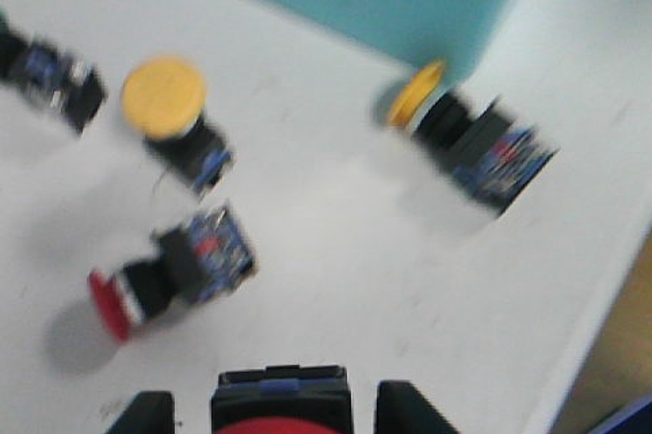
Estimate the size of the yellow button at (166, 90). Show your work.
Physical span ≈ 4.0 cm
Edge pixels: (136, 128), (190, 63)
Span in the image = √((190 − 136)² + (128 − 63)²) = 85 px
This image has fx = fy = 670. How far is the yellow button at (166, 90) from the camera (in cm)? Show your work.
Distance from the camera = focal length × physical span ÷ span in the image = 670 × 4.0 ÷ 85 = 31.5 cm
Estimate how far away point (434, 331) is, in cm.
34.4
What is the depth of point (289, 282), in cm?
35.8
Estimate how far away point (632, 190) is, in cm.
35.7
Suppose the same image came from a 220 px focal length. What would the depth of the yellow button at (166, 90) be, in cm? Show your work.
Distance from the camera = focal length × physical span ÷ span in the image = 220 × 4.0 ÷ 85 = 10.4 cm
